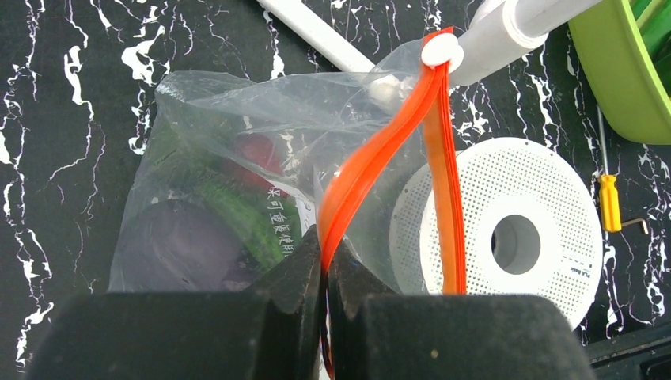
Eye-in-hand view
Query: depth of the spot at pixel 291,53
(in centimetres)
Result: 34.3cm.
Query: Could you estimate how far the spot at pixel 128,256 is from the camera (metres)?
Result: 0.292m.
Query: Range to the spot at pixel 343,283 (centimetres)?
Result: 8.4cm.
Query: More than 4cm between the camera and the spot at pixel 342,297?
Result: Yes.
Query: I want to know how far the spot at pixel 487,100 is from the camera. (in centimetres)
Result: 39.4cm.
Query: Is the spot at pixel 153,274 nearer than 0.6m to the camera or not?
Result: Yes.
